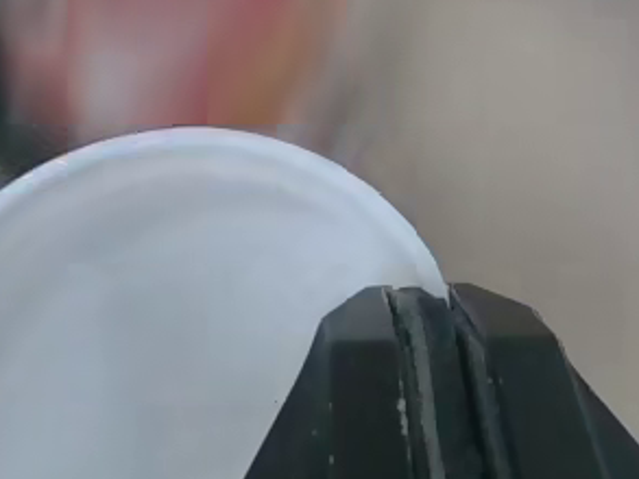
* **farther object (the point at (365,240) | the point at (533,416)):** The point at (365,240)
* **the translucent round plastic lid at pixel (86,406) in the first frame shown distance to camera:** 0.10 m
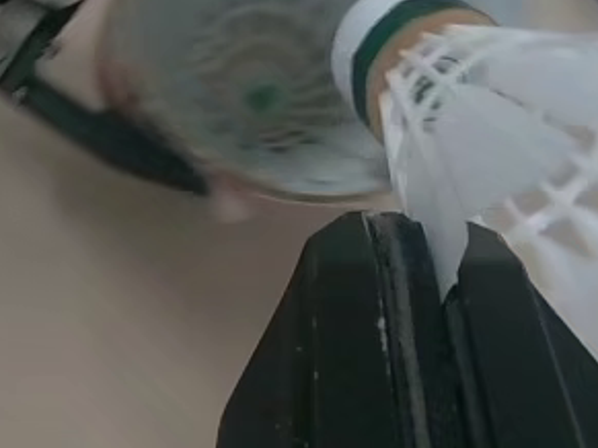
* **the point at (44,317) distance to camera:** 0.21 m
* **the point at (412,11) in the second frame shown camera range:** 0.13 m
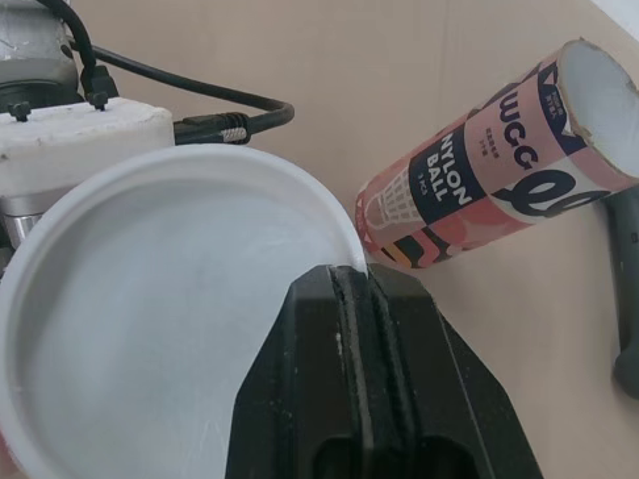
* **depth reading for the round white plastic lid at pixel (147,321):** 0.10 m
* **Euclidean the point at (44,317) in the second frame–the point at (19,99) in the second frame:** 0.06 m
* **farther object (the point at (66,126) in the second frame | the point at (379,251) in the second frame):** The point at (66,126) in the second frame
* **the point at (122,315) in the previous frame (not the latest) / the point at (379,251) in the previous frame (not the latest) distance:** 0.16 m
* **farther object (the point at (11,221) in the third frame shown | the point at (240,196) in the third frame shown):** The point at (11,221) in the third frame shown
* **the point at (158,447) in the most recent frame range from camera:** 0.10 m
